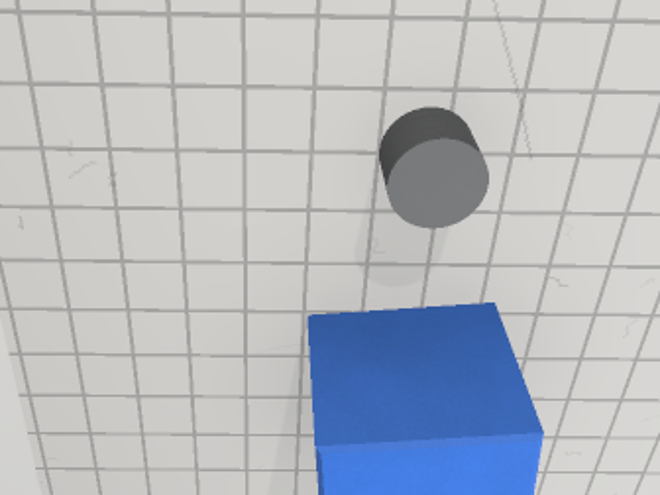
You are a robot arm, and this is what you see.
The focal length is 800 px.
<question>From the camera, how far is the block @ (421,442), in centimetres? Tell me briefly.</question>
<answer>The block @ (421,442) has a depth from the camera of 17.2 centimeters.</answer>
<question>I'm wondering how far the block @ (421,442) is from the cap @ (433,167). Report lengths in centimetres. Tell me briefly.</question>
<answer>Straight-line distance, the cap @ (433,167) to the block @ (421,442): 5.9 centimeters.</answer>
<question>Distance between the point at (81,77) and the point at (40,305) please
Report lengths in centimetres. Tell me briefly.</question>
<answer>The distance from the point at (81,77) to the point at (40,305) is 6.5 centimeters.</answer>
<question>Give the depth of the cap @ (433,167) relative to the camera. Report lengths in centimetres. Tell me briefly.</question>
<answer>The estimated depth of the cap @ (433,167) from the camera is 17.2 centimeters.</answer>
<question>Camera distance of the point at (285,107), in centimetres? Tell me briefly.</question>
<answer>The camera is separated from the point at (285,107) by 18.0 centimeters.</answer>
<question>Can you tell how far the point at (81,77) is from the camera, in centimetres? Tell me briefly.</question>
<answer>The distance between the lens and the point at (81,77) is 17.3 centimeters.</answer>
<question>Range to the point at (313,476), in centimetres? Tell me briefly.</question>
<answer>The estimated depth of the point at (313,476) from the camera is 24.7 centimeters.</answer>
